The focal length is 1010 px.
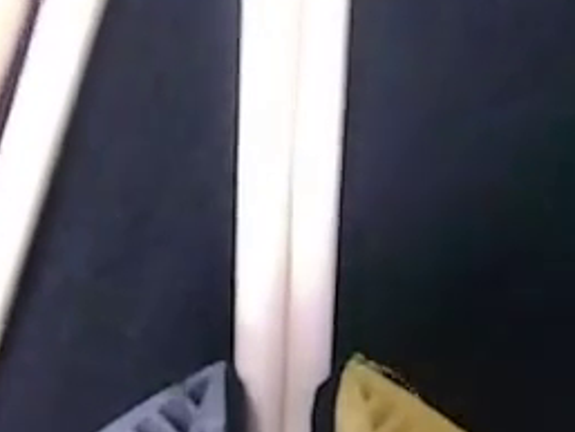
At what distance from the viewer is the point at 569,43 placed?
116 millimetres

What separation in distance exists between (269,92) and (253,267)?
2.2cm

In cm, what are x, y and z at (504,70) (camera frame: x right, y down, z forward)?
(2.5, -1.7, 11.8)

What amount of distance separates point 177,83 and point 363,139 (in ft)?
0.08

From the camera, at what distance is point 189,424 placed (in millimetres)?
115

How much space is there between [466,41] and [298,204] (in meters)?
0.03

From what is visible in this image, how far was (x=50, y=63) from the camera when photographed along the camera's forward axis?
0.401 ft

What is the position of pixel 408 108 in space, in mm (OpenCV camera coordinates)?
(14, -13, 121)

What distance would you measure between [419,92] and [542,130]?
0.01 m

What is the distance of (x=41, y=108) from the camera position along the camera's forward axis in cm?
12.4

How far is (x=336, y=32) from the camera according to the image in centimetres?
11.8

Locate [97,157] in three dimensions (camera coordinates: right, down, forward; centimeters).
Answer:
(-2.3, -0.7, 12.6)

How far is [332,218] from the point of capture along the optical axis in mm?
125

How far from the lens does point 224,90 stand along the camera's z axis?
122mm

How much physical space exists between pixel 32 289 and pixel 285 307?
3.3 centimetres

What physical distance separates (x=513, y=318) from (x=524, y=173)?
1.9 centimetres

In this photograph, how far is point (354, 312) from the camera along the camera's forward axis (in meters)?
0.13

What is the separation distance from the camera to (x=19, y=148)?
0.13m
